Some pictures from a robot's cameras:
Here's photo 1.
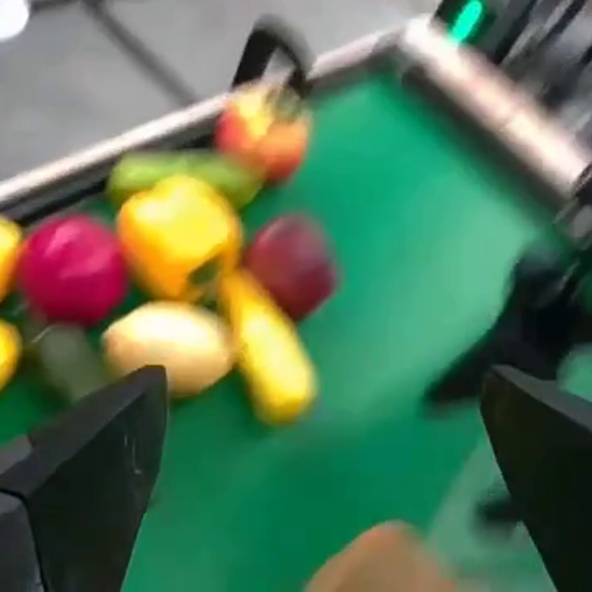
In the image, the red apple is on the left.
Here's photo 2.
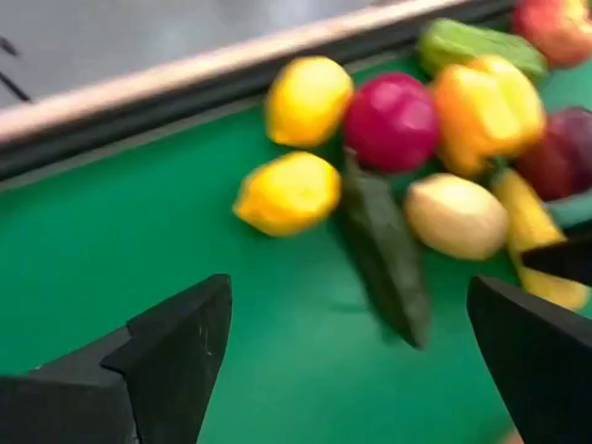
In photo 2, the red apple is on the right.
